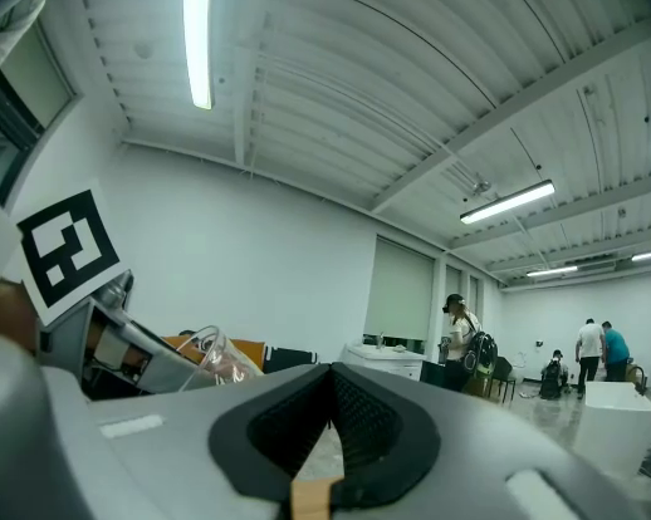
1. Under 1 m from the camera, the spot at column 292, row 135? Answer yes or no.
No
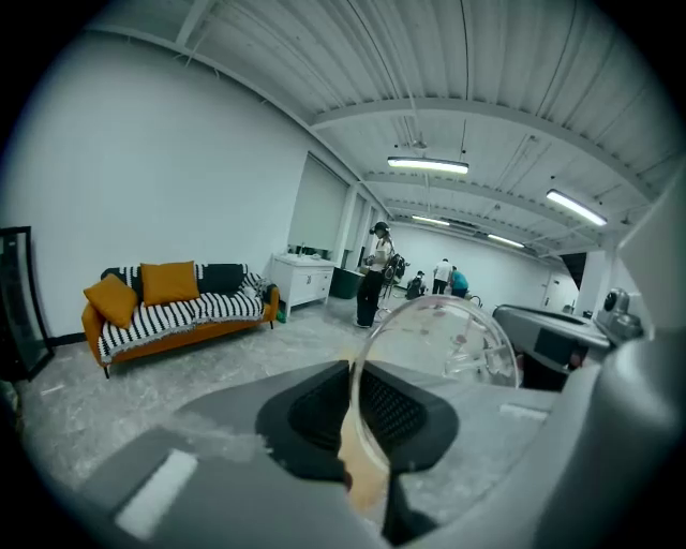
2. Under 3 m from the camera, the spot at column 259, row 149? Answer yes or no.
Yes
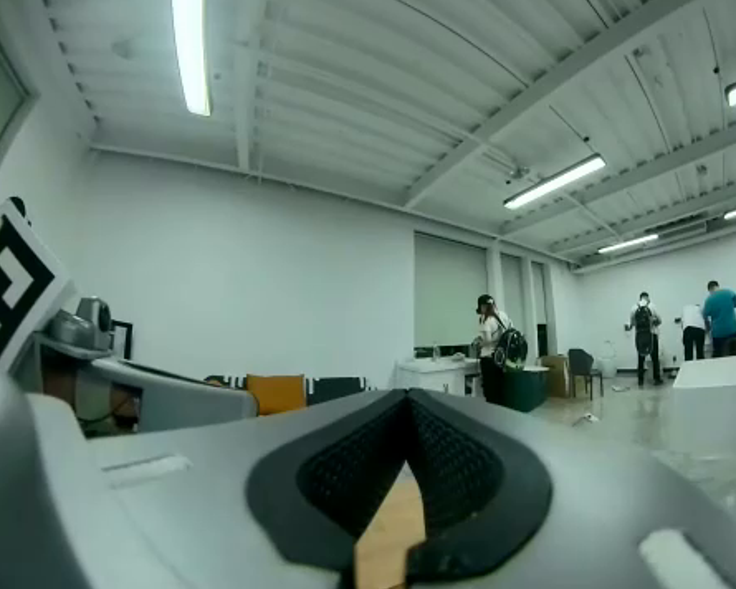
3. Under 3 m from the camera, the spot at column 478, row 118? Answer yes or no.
Yes
